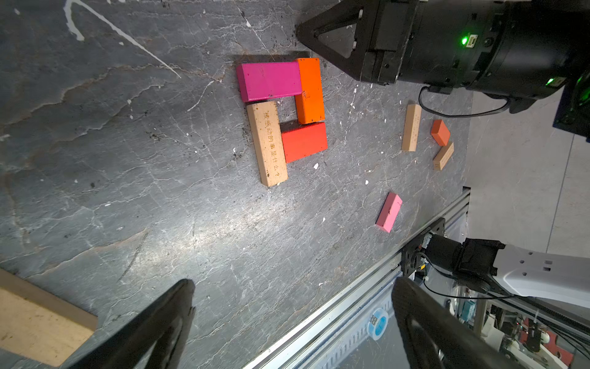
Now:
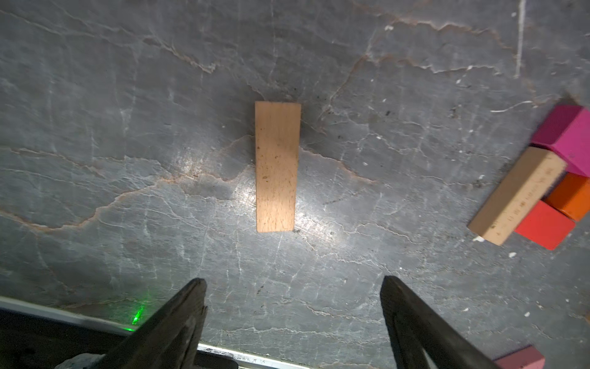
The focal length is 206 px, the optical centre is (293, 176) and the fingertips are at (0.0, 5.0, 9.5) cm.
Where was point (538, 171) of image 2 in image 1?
[258, 121]
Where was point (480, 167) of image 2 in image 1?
[225, 146]
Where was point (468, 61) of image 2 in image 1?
[122, 99]
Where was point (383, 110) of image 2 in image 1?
[85, 187]
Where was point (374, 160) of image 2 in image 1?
[125, 219]
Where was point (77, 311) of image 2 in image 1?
out of view
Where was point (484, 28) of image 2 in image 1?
[106, 70]
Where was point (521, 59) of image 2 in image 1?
[169, 64]
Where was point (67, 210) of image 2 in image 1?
out of view
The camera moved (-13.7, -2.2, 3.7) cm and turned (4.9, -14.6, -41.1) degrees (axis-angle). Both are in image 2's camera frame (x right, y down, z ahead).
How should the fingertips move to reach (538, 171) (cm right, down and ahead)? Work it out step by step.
Match in image 1: (258, 121)
Lens distortion: small
Without the rotation = (258, 121) rotated by (-4.9, 14.6, 41.1) degrees = (345, 146)
Disparity in x = 345 - 538 = -193 px
Pixels from centre = 345 - 293 = 52 px
Depth = (focal length · move right - pixels from centre · move ahead) / disparity = (206 · (-13.7) - 52 · 3.7) / (-193) = (-2822.2 - 192.4) / (-193) = -3014.6 / (-193) = 15.6 cm
Right of the camera = (x - centre x) · depth / focal length = (538 - 293) · 15.6 / 206 = 18.6 cm
Down from the camera = (y - centre y) · depth / focal length = (171 - 176) · 15.6 / 206 = -0.4 cm
From the fingertips = (right, down, depth) - fingertips = (18.6, -0.4, 15.6) - (0.0, 5.0, 9.5) = (18.6, -5.4, 6.1) cm
Between the fingers? no
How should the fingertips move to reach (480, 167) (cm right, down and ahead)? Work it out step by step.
Match in image 1: (225, 146)
Lens distortion: small
Without the rotation = (225, 146) rotated by (-4.9, 14.6, 41.1) degrees = (304, 145)
Disparity in x = 304 - 480 = -176 px
Pixels from centre = 304 - 293 = 11 px
Depth = (focal length · move right - pixels from centre · move ahead) / disparity = (206 · (-13.7) - 11 · 3.7) / (-176) = (-2822.2 - 40.7) / (-176) = -2862.9 / (-176) = 16.3 cm
Right of the camera = (x - centre x) · depth / focal length = (480 - 293) · 16.3 / 206 = 14.8 cm
Down from the camera = (y - centre y) · depth / focal length = (167 - 176) · 16.3 / 206 = -0.7 cm
From the fingertips = (right, down, depth) - fingertips = (14.8, -0.7, 16.3) - (0.0, 5.0, 9.5) = (14.8, -5.7, 6.8) cm
Between the fingers? no
